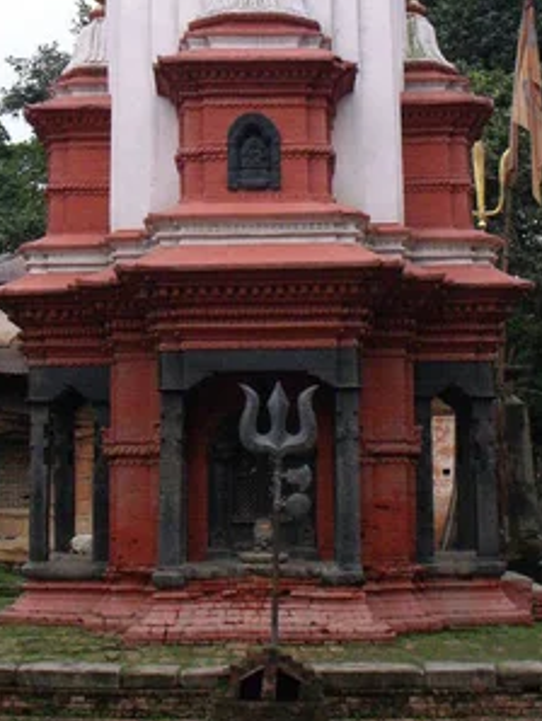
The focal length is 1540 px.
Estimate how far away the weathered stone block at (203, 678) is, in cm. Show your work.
Opposite edges: (179, 675), (227, 675)
True size ~ 39.2 cm
Size in the image = 227 - 179 = 48 px
Depth = focal length * true size / size in the image = 1540 * 39.2 / 48 = 1257.7 cm
